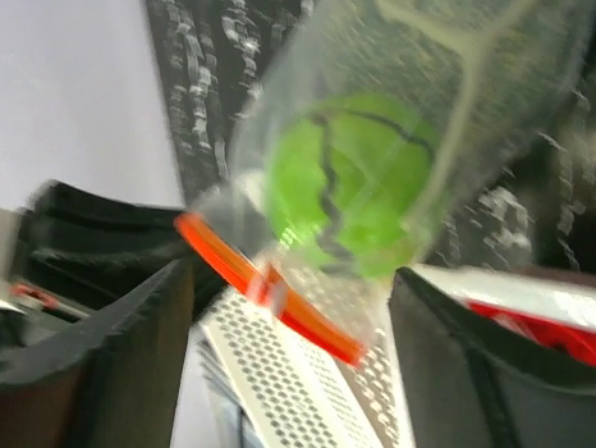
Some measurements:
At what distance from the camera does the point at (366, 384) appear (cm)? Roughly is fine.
41 cm

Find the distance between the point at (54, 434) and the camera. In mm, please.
66 mm

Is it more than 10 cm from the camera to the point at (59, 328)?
yes

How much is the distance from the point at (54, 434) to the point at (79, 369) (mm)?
11 mm

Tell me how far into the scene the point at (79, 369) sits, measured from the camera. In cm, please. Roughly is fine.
7 cm

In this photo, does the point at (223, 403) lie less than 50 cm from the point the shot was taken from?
no

